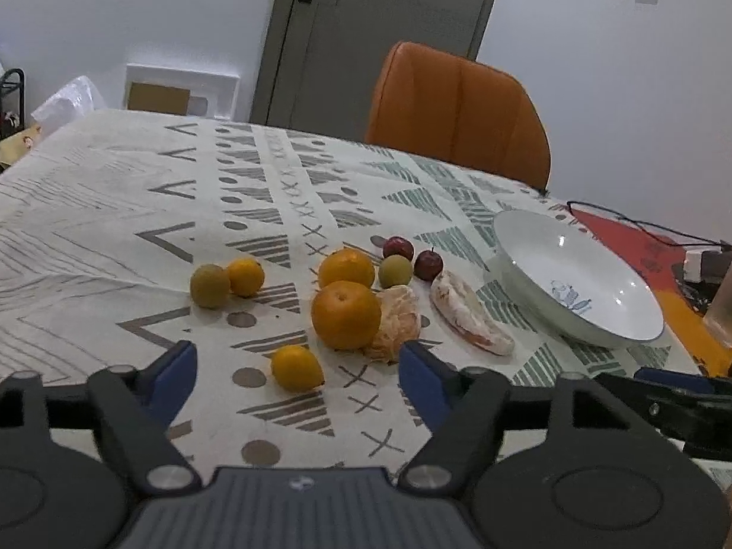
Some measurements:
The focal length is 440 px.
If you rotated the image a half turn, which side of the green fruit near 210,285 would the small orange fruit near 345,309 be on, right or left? left
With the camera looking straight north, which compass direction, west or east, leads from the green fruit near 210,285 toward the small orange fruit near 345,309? east
